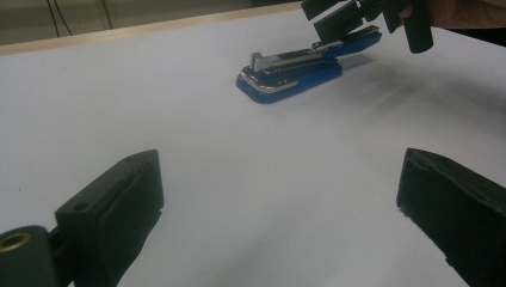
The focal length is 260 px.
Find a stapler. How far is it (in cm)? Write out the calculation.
Location: (279, 74)
Edges: (237, 77), (427, 12)
Size in pixels = sqrt((427 - 237)^2 + (77 - 12)^2) = 201 px
True size ≈ 20.6 cm
Distance = focal length * true size / size in pixels = 260 * 20.6 / 201 = 26.6 cm
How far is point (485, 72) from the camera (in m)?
0.37
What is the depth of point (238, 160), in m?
0.21
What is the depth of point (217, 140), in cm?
22.5
